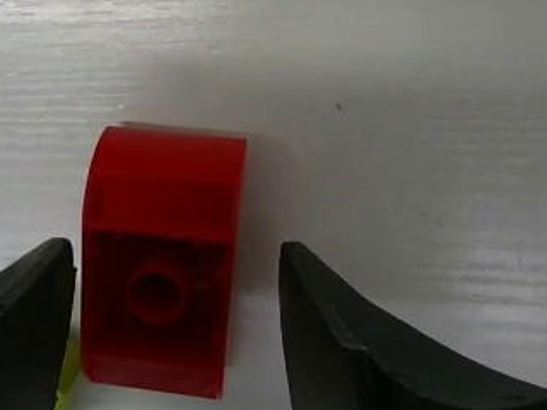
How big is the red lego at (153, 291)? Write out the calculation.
True span ≈ 5.7 cm
Edge pixels: (144, 386), (169, 131)
Span in pixels = √((169 − 144)² + (386 − 131)²) = 256 px
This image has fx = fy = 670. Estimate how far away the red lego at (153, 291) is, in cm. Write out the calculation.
Depth = focal length × true span / span in pixels = 670 × 5.7 / 256 = 14.9 cm
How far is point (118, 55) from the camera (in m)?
0.149
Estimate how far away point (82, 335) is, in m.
0.145
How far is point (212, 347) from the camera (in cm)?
14.5
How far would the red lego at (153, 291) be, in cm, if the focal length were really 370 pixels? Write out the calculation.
Depth = focal length × true span / span in pixels = 370 × 5.7 / 256 = 8.2 cm
